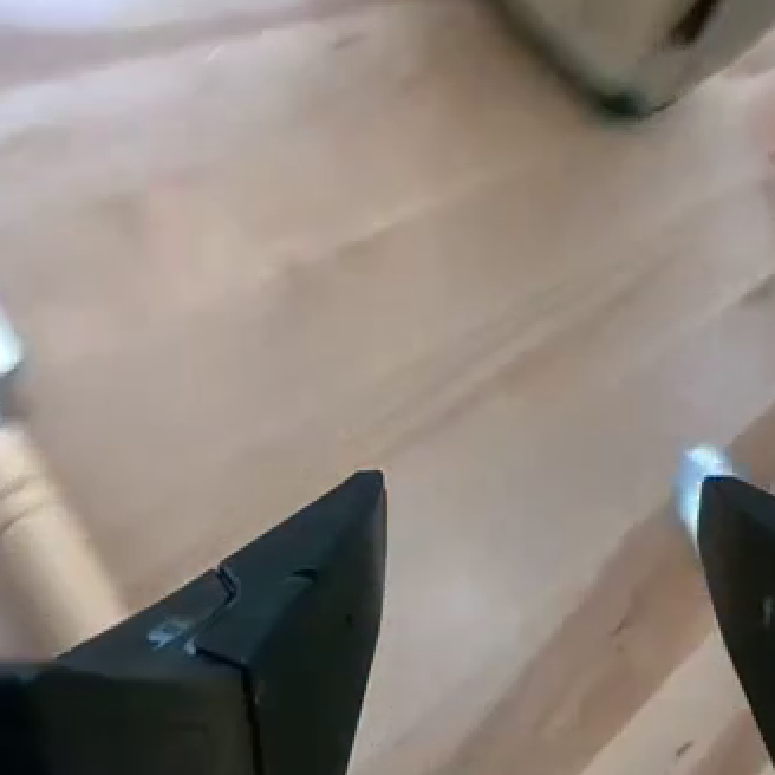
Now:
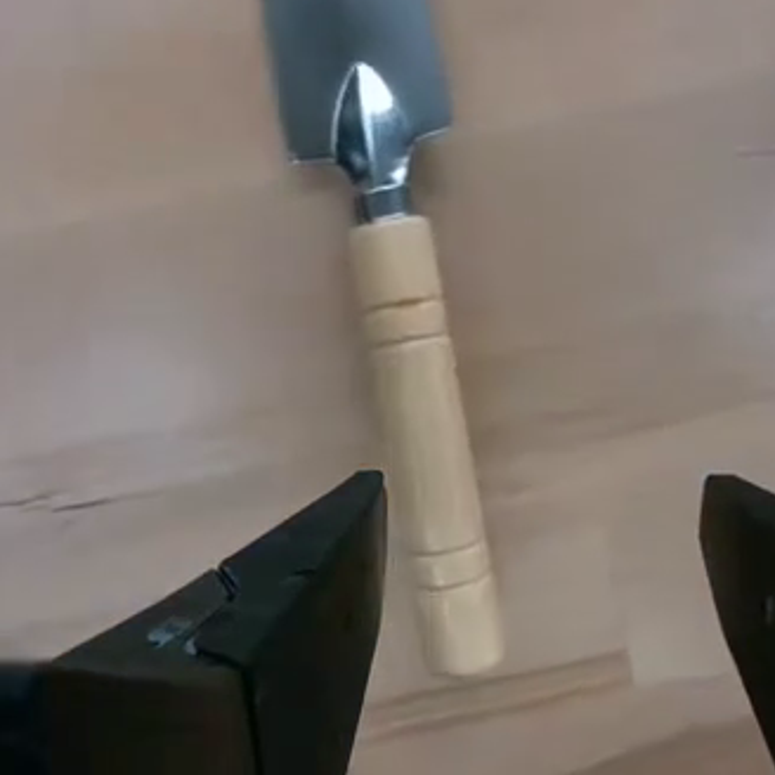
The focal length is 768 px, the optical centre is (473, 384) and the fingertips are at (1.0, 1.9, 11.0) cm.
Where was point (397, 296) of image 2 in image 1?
[7, 483]
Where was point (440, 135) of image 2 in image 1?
[16, 374]
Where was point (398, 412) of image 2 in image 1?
[34, 574]
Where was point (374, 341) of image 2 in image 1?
out of view
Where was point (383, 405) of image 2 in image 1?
[21, 582]
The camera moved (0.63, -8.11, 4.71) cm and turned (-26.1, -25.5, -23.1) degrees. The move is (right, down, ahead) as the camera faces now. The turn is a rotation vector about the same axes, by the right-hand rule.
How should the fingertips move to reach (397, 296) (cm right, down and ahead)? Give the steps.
Same point in image 1: (7, 483)
Lens distortion: small
With the camera's turn undone = (7, 483) rotated by (26.1, 25.5, 23.1) degrees = (440, 21)
Parallax in y = 21 - 296 = -275 px
Pixels from centre = 21 - 384 = -363 px
Depth = (focal length * move down - pixels from centre * move ahead) / parallax = (768 * (-8.11) - (-363) * 4.71) / (-275) = (-6228.48 - (-1709.73)) / (-275) = -4518.75 / (-275) = 16.4 cm
Right of the camera = (x - centre x) * depth / focal length = (397 - 473) * 16.4 / 768 = -1.6 cm
Down from the camera = (y - centre y) * depth / focal length = (296 - 384) * 16.4 / 768 = -1.9 cm
Offset = (right, down, depth) - fingertips = (-1.6, -1.9, 16.4) - (1.0, 1.9, 11.0) = (-2.6, -3.8, 5.4) cm
Between the fingers? no
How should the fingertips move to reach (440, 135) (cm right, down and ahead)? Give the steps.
Same point in image 1: (16, 374)
Lens distortion: small
With the camera's turn undone = (16, 374) rotated by (26.1, 25.5, 23.1) degrees = (475, -93)
Parallax in y = -93 - 135 = -228 px
Pixels from centre = -93 - 384 = -477 px
Depth = (focal length * move down - pixels from centre * move ahead) / parallax = (768 * (-8.11) - (-477) * 4.71) / (-228) = (-6228.48 - (-2246.67)) / (-228) = -3981.81 / (-228) = 17.5 cm
Right of the camera = (x - centre x) * depth / focal length = (440 - 473) * 17.5 / 768 = -0.8 cm
Down from the camera = (y - centre y) * depth / focal length = (135 - 384) * 17.5 / 768 = -5.7 cm
Offset = (right, down, depth) - fingertips = (-0.8, -5.7, 17.5) - (1.0, 1.9, 11.0) = (-1.8, -7.6, 6.5) cm
Between the fingers? no
